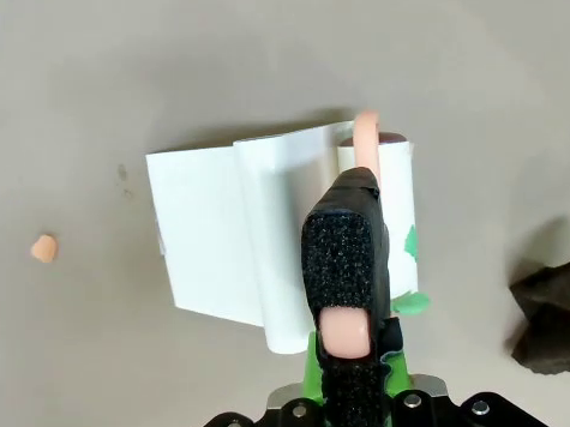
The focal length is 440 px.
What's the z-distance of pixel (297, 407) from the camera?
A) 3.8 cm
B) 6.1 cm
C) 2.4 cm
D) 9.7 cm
D)

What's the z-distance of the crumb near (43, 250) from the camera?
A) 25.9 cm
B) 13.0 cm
A)

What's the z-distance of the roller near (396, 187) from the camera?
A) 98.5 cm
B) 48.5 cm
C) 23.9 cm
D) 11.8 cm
C)

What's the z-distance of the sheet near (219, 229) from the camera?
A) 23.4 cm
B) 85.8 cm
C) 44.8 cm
A)

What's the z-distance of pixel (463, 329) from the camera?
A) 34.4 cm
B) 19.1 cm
A)

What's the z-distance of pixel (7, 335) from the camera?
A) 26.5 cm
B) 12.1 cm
A)

